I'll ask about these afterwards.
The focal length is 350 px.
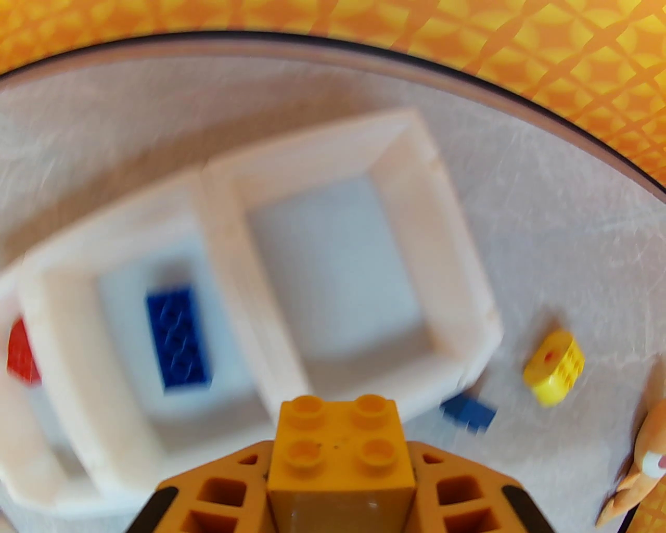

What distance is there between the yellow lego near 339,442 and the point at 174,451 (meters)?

roughly 0.208 m

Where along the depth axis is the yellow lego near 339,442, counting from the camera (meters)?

roughly 0.068 m

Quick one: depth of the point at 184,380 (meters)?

roughly 0.201 m

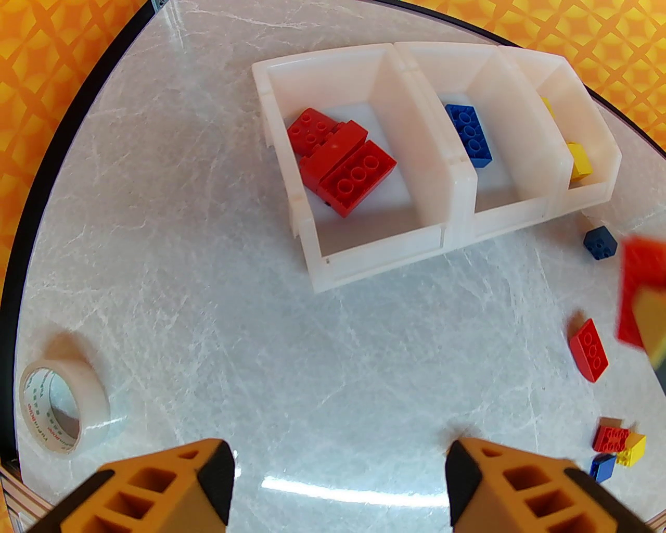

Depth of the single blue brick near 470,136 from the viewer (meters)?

roughly 0.303 m

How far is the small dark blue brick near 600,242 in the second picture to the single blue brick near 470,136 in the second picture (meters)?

roughly 0.190 m

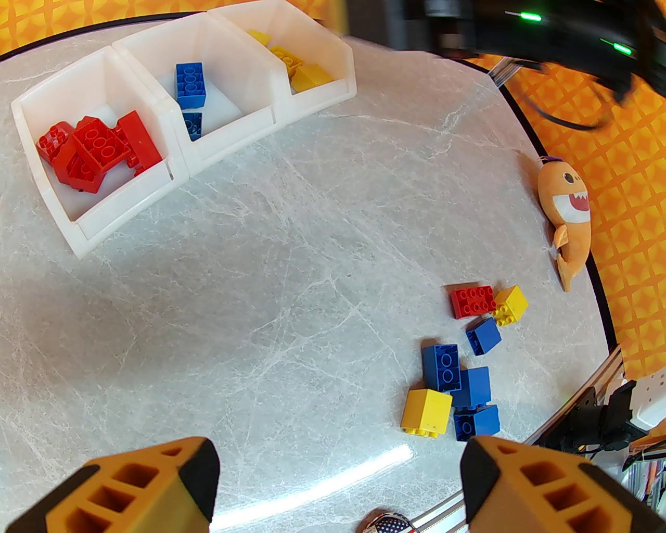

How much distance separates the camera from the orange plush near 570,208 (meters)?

roughly 0.477 m

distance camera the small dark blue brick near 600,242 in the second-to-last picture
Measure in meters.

roughly 0.294 m

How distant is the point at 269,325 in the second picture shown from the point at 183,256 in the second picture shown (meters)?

roughly 0.094 m

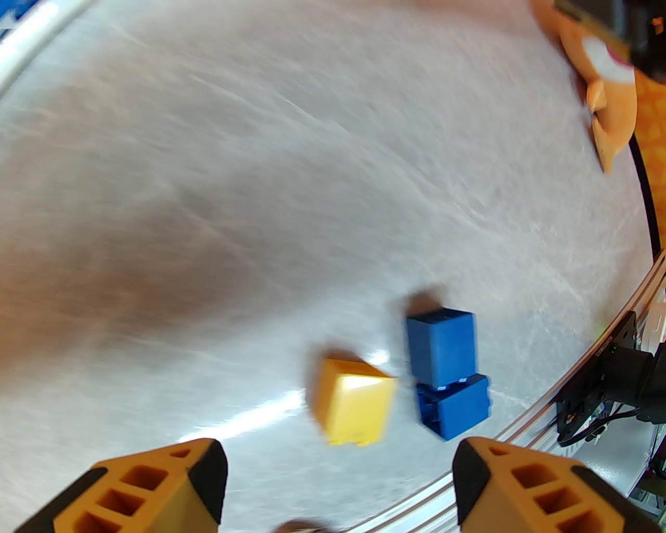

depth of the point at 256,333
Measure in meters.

roughly 0.186 m

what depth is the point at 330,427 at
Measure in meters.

roughly 0.170 m

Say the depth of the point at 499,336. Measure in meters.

roughly 0.240 m

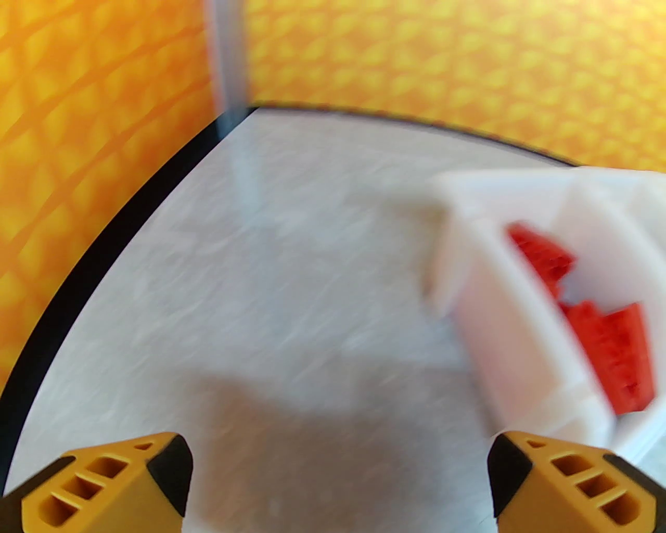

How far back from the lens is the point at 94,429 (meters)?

roughly 0.151 m

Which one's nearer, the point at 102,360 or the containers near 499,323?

the containers near 499,323

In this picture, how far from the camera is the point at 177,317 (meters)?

roughly 0.204 m

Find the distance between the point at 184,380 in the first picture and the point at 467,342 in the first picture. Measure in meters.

roughly 0.183 m

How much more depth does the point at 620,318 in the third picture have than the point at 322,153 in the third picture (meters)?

roughly 0.185 m

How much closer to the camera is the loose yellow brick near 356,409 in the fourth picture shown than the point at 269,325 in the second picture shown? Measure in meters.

0.104 m

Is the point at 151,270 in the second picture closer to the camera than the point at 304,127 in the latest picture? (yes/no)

yes

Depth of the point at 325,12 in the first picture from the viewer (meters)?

roughly 0.228 m

